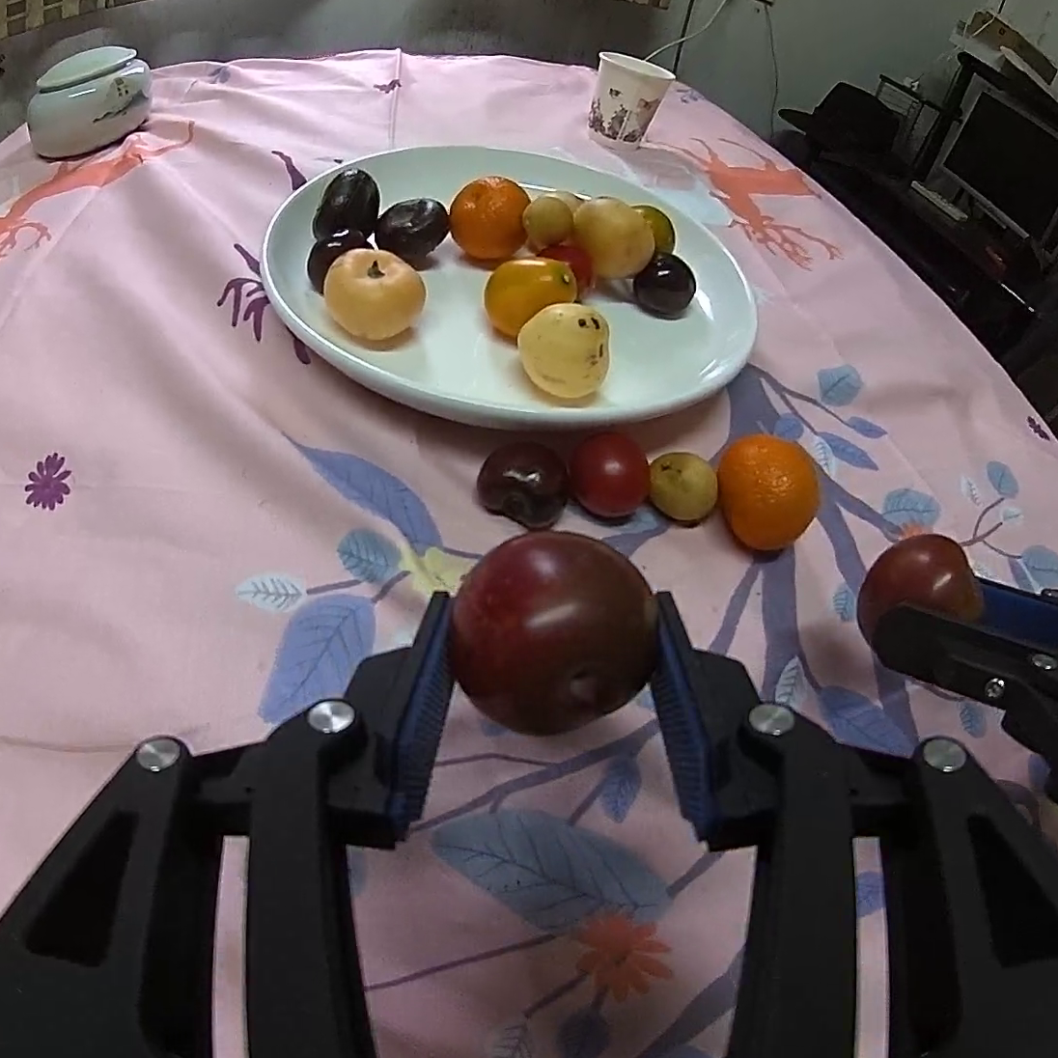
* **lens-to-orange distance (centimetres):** 21
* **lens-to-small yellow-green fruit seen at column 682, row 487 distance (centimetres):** 22
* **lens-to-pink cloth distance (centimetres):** 15
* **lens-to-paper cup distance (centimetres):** 46
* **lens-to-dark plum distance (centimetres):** 21
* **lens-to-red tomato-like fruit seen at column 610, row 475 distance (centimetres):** 21
